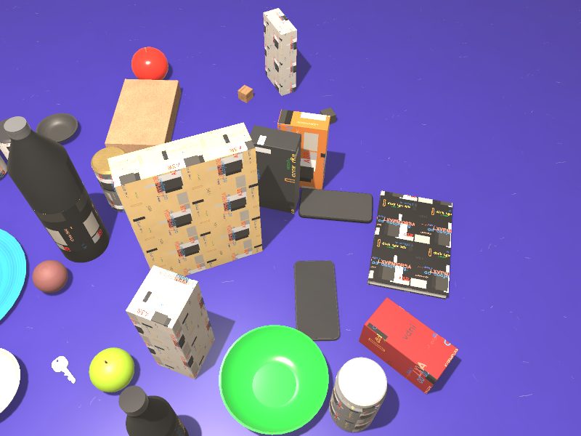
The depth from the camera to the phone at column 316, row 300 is 90.6 centimetres.
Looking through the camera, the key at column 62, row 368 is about 84.0 centimetres away.
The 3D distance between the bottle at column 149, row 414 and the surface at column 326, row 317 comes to 36.1 centimetres.
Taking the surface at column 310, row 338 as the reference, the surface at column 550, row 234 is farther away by 13.2 centimetres.
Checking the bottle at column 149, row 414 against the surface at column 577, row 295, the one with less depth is the bottle at column 149, row 414.
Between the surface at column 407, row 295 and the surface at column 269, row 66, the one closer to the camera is the surface at column 407, row 295.
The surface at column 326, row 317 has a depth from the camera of 88.9 centimetres.
